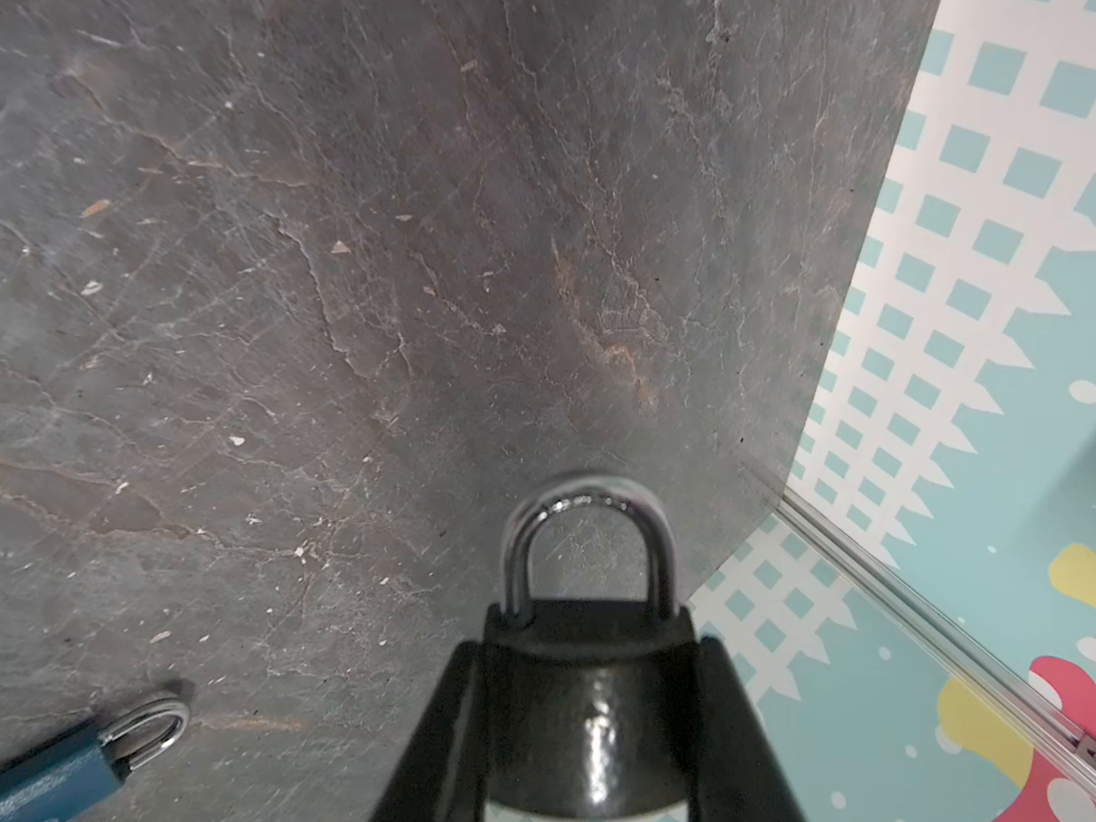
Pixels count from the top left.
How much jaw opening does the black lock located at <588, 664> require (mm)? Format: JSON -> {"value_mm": 31}
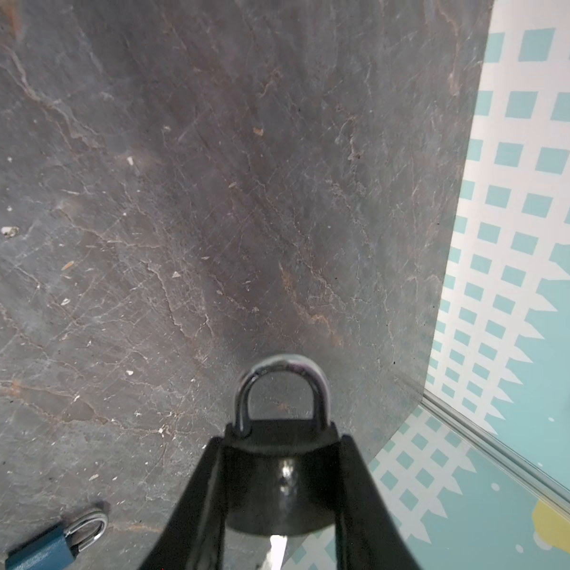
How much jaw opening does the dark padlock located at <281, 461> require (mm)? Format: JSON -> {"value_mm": 30}
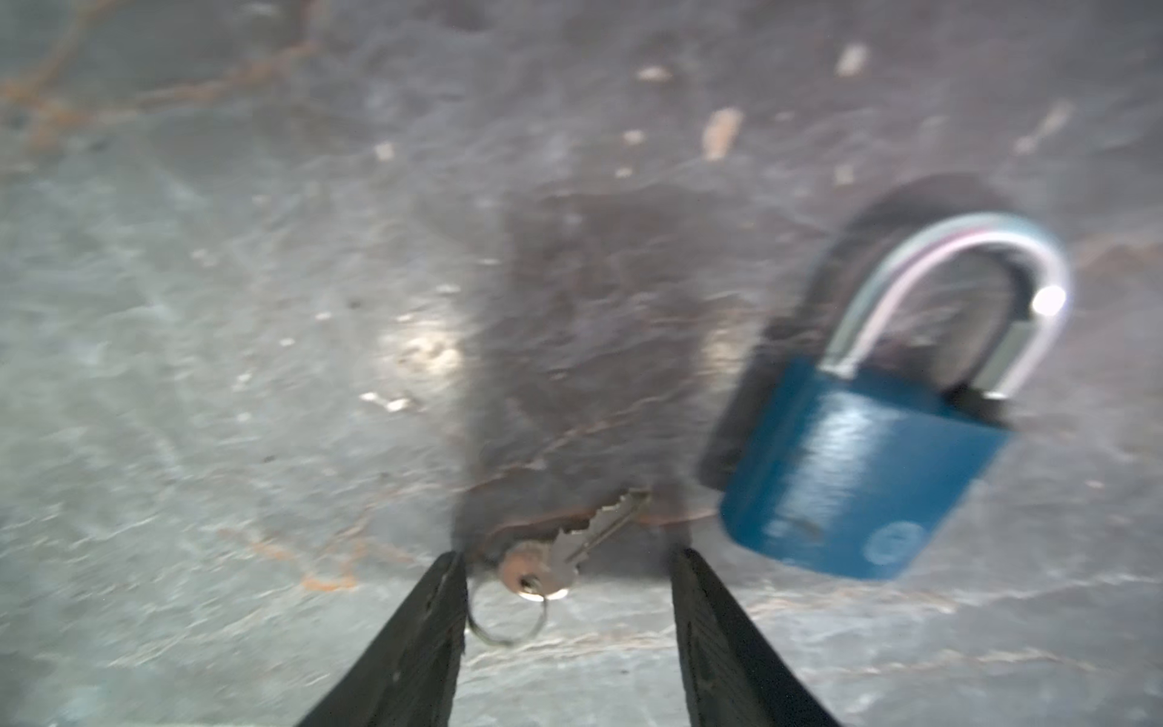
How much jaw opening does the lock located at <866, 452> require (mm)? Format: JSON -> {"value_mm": 33}
